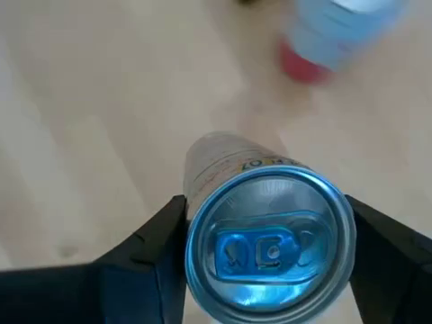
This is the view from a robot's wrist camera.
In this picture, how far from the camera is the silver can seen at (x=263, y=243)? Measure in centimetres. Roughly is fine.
8 cm.
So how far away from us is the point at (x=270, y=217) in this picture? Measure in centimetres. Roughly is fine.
8 cm.
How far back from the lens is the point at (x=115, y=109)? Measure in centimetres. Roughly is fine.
29 cm.
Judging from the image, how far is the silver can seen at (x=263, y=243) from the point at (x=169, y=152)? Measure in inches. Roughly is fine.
8 in.
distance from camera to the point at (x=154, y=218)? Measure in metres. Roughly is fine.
0.09 m.
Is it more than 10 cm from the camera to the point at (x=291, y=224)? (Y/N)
N.
